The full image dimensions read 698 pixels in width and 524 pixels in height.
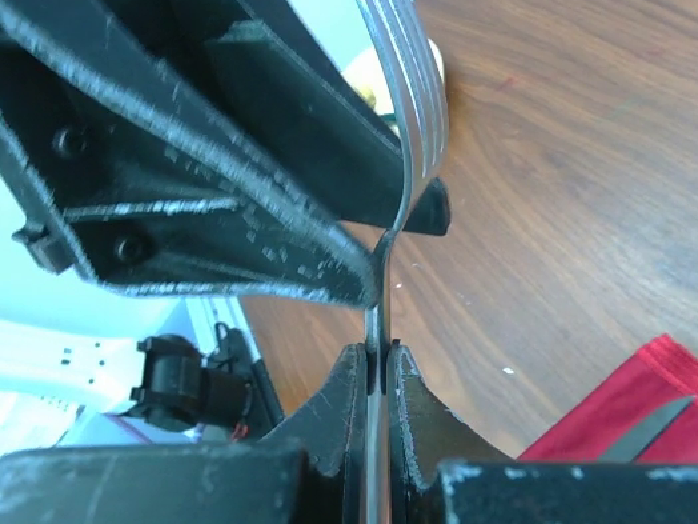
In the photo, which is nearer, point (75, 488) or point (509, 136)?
point (75, 488)

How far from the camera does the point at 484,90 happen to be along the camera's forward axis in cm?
53.2

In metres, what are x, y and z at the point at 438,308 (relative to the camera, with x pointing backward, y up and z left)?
(-0.476, -0.043, -0.083)

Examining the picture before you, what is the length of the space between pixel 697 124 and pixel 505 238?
0.539ft

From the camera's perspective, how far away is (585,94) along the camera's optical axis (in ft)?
1.464

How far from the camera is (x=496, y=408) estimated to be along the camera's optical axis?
402mm

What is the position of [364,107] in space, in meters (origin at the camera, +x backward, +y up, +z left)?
(-0.128, 0.037, -0.004)

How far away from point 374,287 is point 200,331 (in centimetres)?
67.0

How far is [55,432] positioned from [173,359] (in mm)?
549

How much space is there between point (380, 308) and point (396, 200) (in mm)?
27

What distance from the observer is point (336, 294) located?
12.6cm

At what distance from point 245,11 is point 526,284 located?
348mm

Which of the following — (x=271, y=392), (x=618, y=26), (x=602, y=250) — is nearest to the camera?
(x=602, y=250)

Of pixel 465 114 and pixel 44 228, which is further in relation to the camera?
pixel 465 114

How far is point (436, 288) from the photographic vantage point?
1.593 ft

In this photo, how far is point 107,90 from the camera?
0.365 feet

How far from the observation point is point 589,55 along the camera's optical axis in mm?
457

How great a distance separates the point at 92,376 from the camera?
47.3cm

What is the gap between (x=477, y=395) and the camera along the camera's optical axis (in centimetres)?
41.7

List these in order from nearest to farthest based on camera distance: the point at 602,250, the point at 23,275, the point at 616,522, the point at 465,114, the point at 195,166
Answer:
1. the point at 616,522
2. the point at 195,166
3. the point at 602,250
4. the point at 465,114
5. the point at 23,275

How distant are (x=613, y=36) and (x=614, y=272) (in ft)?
0.712

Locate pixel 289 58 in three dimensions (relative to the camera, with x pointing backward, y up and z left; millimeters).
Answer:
(-126, 47, 14)
